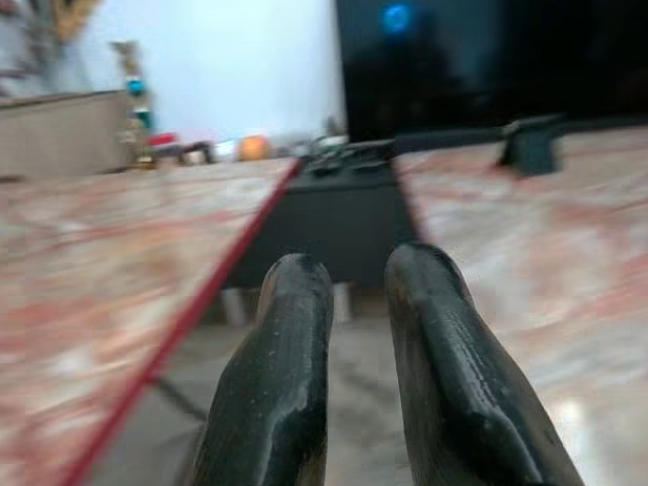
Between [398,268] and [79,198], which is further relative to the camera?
[79,198]

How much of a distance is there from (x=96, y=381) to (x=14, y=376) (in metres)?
0.070

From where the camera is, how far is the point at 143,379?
308 mm

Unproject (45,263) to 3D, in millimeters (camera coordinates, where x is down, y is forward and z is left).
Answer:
(25, 511, 331)

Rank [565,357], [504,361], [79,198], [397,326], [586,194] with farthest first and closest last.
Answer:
[79,198]
[586,194]
[565,357]
[397,326]
[504,361]

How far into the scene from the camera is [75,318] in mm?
381

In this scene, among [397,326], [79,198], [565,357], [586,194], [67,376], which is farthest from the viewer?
[79,198]

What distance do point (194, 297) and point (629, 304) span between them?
13.68 inches

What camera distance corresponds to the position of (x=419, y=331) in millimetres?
72

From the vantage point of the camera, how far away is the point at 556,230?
0.422m

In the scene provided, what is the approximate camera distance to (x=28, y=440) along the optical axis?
0.250 meters

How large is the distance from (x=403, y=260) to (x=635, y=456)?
18.1cm

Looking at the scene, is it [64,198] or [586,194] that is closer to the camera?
[586,194]

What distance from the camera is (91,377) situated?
0.297 metres

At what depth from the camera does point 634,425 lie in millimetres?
204

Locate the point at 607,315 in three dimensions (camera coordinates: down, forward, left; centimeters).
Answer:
(4.9, 28.5, -19.2)

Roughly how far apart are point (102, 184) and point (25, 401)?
704 mm

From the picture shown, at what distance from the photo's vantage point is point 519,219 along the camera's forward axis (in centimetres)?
45.7

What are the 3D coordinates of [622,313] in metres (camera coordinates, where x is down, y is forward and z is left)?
(0.048, 0.285, -0.202)

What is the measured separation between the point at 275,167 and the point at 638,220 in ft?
1.995

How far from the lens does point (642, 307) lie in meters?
0.289

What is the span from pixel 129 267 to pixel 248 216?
172 mm

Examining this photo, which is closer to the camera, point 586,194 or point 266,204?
point 586,194
